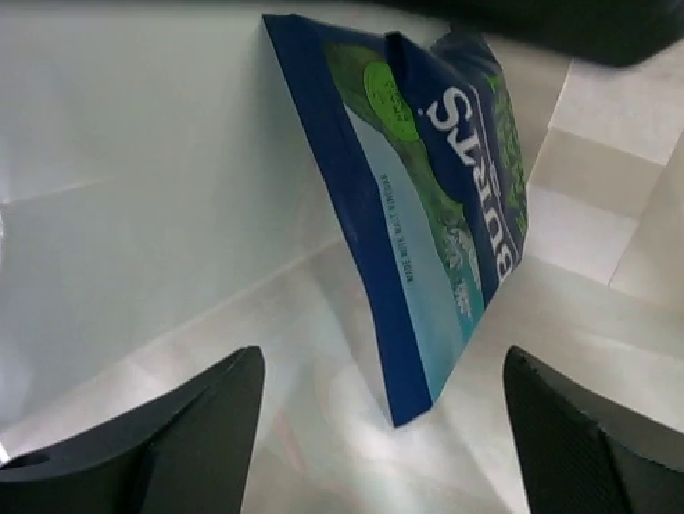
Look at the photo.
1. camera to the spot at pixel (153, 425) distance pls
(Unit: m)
about 0.092 metres
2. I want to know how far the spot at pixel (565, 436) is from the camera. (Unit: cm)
about 9.4 centimetres
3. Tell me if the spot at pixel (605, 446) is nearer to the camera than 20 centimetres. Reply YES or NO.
YES
